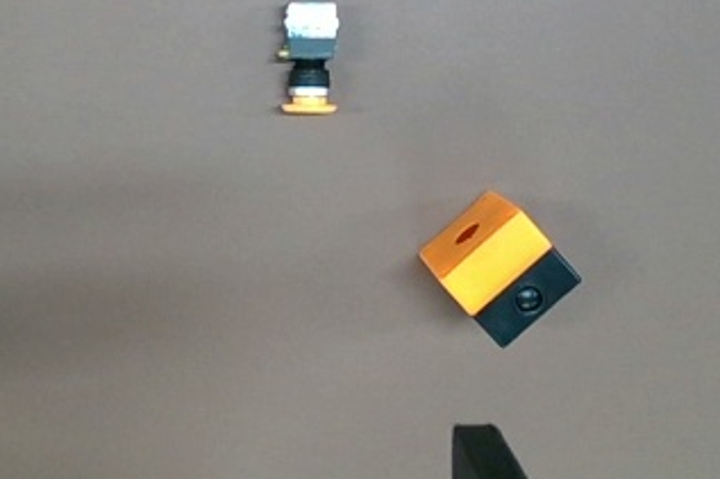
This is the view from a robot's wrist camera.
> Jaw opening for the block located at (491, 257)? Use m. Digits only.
0.090
